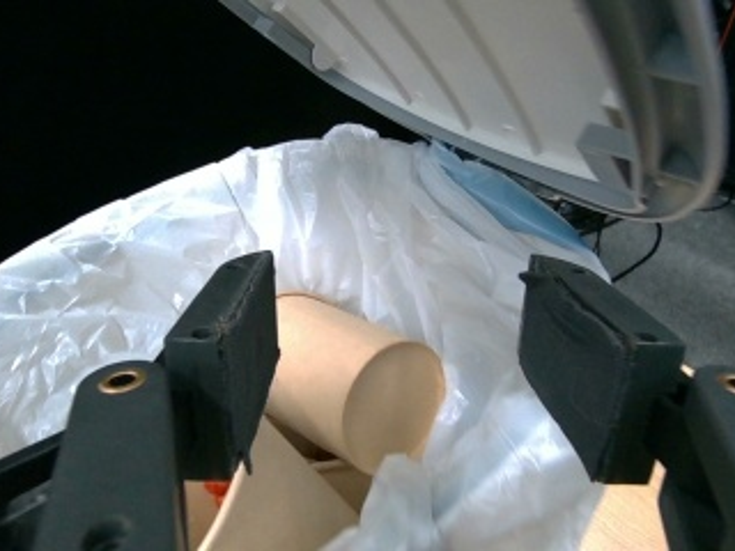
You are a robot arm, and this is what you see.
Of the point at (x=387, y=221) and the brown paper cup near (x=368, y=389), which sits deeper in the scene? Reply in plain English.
The point at (x=387, y=221) sits farther back.

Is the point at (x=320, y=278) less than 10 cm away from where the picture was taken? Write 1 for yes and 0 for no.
0

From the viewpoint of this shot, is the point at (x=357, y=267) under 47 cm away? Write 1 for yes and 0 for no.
1

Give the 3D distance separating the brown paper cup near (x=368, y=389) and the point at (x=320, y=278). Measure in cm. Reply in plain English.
8.0 cm

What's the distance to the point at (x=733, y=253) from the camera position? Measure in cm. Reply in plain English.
148.1 cm, roughly.

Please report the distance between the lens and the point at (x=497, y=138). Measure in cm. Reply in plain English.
Maybe 18.0 cm.

